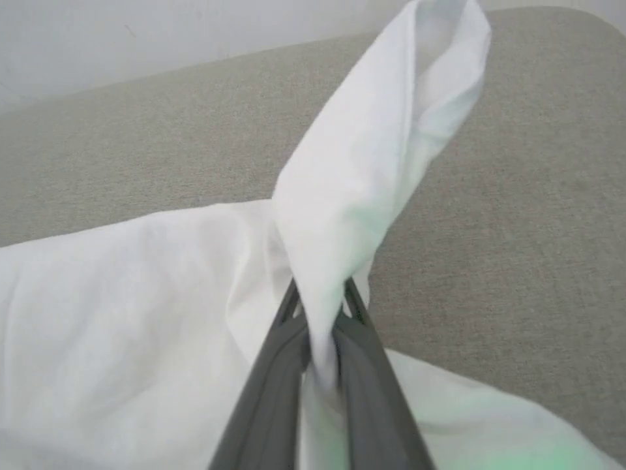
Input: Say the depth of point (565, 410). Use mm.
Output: Around 141 mm.
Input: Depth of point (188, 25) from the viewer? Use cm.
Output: It's roughly 45.2 cm from the lens.
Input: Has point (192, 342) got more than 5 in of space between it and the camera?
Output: Yep
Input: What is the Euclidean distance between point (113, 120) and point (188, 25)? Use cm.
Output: Straight line: 23.0 cm.
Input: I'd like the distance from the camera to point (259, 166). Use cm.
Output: Its depth is about 24.0 cm.
